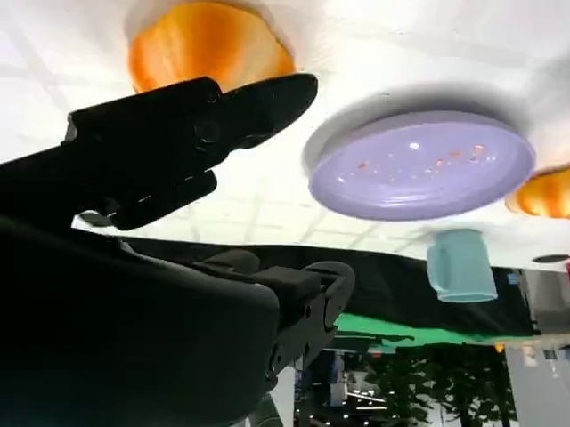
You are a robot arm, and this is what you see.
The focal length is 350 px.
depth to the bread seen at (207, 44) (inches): 8
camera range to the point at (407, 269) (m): 0.90
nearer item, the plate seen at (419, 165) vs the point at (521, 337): plate seen at (419, 165)
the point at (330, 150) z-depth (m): 0.28
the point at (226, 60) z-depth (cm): 20
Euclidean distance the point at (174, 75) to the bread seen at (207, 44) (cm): 3
